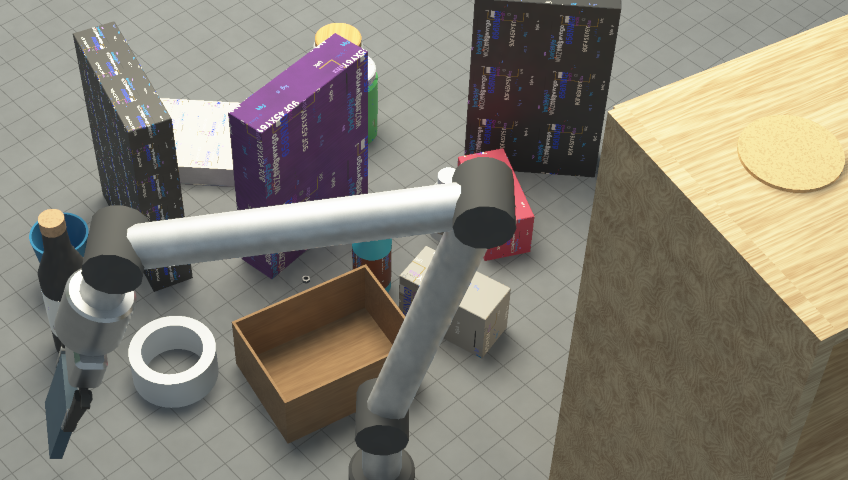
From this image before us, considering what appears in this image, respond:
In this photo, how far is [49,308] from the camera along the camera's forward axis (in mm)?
1853

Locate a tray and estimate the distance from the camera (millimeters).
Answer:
(58,410), 1675 millimeters

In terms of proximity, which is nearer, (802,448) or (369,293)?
(802,448)

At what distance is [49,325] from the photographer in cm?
195.5

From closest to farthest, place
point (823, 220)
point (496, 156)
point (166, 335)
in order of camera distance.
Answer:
point (823, 220) < point (166, 335) < point (496, 156)

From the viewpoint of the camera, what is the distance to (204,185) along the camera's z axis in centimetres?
212.8

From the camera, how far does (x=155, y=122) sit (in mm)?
1792

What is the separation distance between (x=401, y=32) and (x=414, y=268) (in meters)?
0.556

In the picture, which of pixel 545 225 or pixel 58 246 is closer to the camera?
pixel 58 246

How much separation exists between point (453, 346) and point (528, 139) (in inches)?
13.28

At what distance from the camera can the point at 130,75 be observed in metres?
1.845

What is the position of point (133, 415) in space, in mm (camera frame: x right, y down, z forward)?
(-355, 215, 1865)

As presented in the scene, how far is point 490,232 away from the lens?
4.690 ft

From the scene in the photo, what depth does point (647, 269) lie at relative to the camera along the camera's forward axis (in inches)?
54.90

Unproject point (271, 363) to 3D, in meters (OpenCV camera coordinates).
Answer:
(-0.192, 0.155, 1.920)

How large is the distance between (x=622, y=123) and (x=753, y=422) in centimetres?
28.4

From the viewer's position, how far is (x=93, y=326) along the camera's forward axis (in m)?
1.529

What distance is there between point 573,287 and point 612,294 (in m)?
0.547
